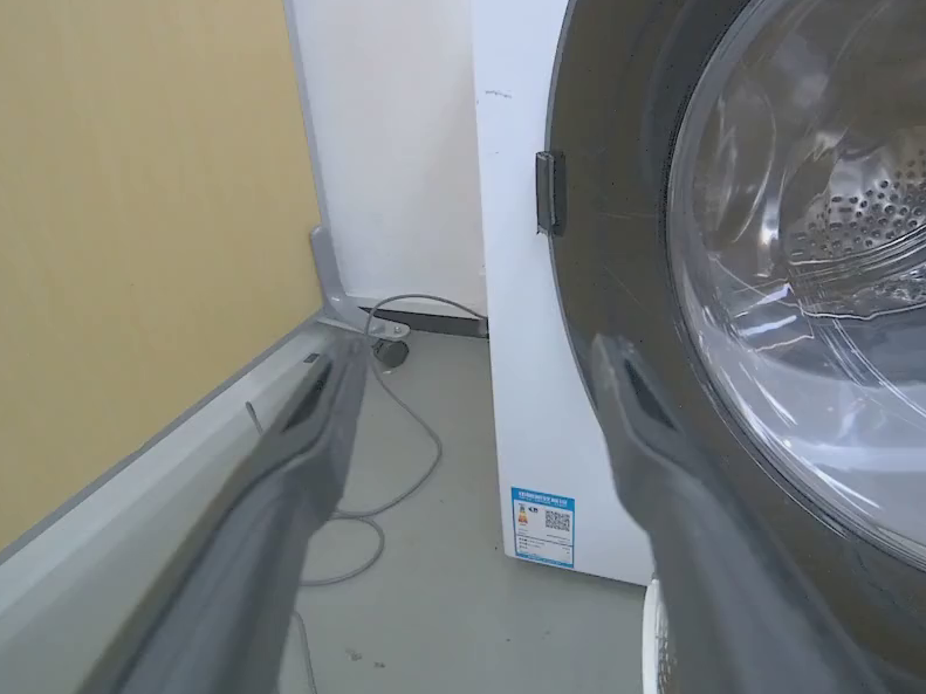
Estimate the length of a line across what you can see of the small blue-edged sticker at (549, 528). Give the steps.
Physical span ≈ 6.6 cm
Endpoints: (514, 527), (574, 529)
Span in pixels = √((574 − 514)² + (529 − 527)²) = 60 px
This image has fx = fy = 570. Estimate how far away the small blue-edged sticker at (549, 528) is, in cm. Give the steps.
Distance = focal length × physical span ÷ span in pixels = 570 × 6.6 ÷ 60 = 62.7 cm
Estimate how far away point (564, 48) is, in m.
0.362
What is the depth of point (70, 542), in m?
0.742
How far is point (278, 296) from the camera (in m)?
1.051
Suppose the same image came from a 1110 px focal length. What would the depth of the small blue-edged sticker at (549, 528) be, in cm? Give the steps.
Distance = focal length × physical span ÷ span in pixels = 1110 × 6.6 ÷ 60 = 122.1 cm
